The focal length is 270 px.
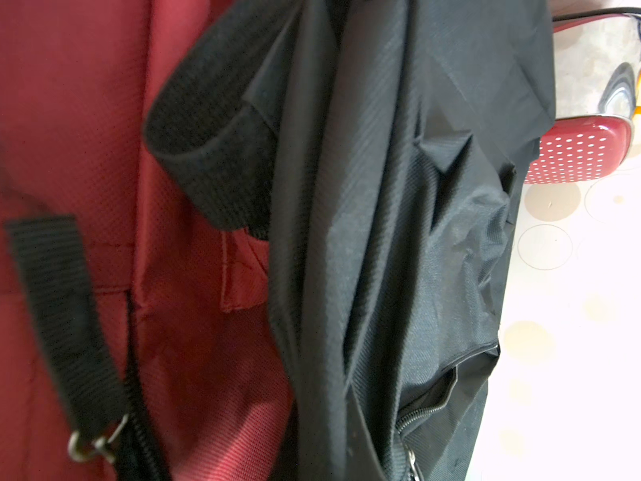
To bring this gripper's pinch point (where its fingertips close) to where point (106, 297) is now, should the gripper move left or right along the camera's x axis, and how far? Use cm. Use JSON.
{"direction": "left", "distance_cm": 4.9}

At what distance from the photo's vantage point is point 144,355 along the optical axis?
6.8 centimetres

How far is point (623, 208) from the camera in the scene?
57.4 centimetres

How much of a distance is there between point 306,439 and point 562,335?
0.806 m

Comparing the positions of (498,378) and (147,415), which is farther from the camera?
(498,378)

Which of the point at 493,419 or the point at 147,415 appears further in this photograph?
the point at 493,419

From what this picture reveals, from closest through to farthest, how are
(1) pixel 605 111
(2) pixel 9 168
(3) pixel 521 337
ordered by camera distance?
(2) pixel 9 168
(1) pixel 605 111
(3) pixel 521 337

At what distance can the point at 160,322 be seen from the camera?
0.243ft

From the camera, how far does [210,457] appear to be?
8.0 cm

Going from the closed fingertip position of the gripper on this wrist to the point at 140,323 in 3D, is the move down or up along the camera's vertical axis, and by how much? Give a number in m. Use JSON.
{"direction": "up", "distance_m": 0.031}

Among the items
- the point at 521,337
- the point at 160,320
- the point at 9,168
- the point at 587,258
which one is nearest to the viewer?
the point at 9,168

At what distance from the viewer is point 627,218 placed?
0.569 metres

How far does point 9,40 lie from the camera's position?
4.6 cm

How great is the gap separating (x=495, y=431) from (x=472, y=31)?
86.2cm

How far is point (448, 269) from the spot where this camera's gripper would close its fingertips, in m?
0.107

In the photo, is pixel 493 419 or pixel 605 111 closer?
pixel 605 111

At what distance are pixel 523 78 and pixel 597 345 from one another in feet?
2.250

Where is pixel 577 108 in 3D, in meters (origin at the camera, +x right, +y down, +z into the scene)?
(0.371, -0.179, 0.383)

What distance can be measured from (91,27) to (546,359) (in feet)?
2.855

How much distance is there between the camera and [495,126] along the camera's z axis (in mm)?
184

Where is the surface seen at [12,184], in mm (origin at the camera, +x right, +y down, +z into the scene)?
(-55, -9, 48)

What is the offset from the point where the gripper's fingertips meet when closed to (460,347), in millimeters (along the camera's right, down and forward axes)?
(102, 23, 100)

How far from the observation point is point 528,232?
68.3cm

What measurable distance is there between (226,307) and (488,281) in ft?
0.748

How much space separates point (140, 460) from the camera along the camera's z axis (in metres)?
0.065

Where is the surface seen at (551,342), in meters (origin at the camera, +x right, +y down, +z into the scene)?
(0.543, 0.223, 0.626)
